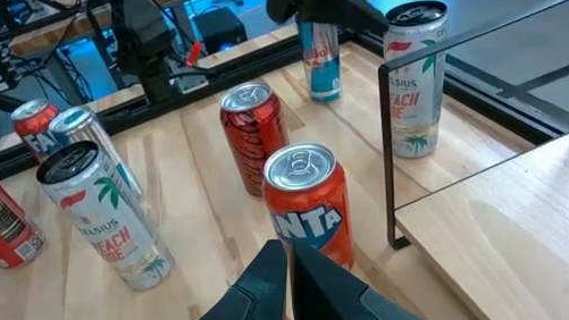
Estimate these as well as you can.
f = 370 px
1. Hit the silver canned beverage at x=85, y=187 from its left side, as seen in the image: would it move toward the picture's middle?
yes
2. A vertical partition drawn in the image halfway between the silver can at x=75, y=126 and the red cola can at x=252, y=121 splits the picture in two. Which part holds the silver can at x=75, y=126: left or right?
left
3. Coming at the red cola can at x=252, y=121 from the same side as the silver canned beverage at x=85, y=187: is that the left or right in the camera image?
left
4. If the robot collected items in top-down order as shown in the photo, which of the silver can at x=75, y=126 or the silver canned beverage at x=85, y=187 would be collected later?
the silver canned beverage
